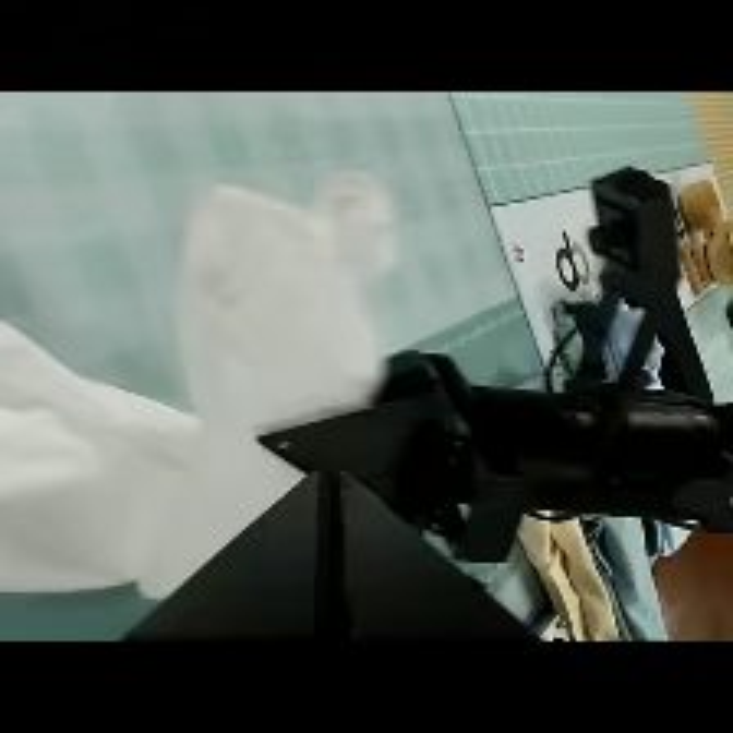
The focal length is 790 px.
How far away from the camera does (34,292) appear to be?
0.481m

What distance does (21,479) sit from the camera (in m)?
0.441

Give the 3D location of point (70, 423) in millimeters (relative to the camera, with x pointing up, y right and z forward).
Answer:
(-27, -163, 474)

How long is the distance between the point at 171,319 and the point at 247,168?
0.168 metres

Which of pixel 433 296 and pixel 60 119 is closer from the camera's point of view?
pixel 60 119

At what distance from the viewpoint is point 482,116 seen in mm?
993

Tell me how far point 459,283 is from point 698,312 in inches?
31.49

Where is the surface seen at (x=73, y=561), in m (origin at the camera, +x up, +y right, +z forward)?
(-0.105, -0.155, 0.455)

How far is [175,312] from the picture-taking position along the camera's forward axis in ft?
1.829

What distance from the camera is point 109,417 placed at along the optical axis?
491mm

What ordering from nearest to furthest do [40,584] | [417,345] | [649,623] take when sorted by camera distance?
[40,584], [417,345], [649,623]

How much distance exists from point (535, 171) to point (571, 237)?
107mm

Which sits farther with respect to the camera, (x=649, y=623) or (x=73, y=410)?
(x=649, y=623)

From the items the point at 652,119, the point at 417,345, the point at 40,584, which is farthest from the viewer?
the point at 652,119

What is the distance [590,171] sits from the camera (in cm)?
122.4

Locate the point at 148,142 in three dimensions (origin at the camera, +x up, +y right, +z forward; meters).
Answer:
(0.175, -0.142, 0.578)

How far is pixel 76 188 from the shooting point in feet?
1.712

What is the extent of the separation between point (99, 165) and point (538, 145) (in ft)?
2.407

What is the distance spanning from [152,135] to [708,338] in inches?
47.33

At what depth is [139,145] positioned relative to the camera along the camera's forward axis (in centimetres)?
57.1

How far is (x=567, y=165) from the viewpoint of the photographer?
1.160 metres

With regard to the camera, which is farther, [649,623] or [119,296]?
[649,623]

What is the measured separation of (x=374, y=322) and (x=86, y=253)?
0.947 ft
